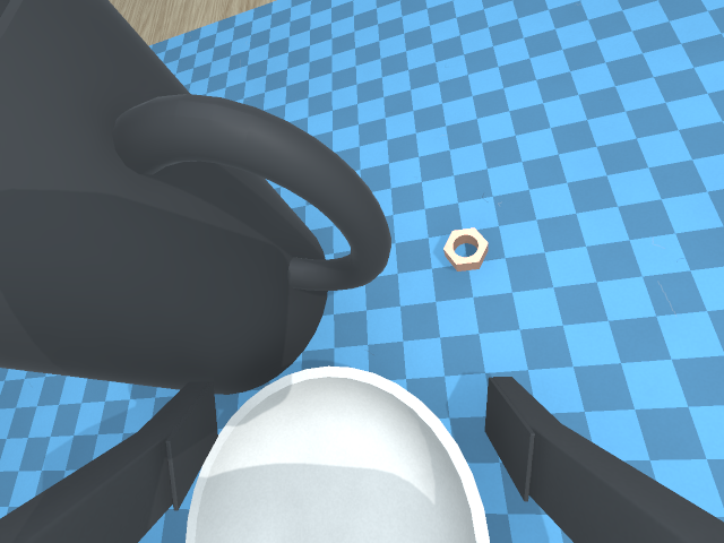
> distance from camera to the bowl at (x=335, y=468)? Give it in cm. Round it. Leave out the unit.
12
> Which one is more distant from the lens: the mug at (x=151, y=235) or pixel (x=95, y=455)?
pixel (x=95, y=455)
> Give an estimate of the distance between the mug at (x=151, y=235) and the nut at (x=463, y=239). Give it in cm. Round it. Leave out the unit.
10
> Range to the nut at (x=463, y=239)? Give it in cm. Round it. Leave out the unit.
13
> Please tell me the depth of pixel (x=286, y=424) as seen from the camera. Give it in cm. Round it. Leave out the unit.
12
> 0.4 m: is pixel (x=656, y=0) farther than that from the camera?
no
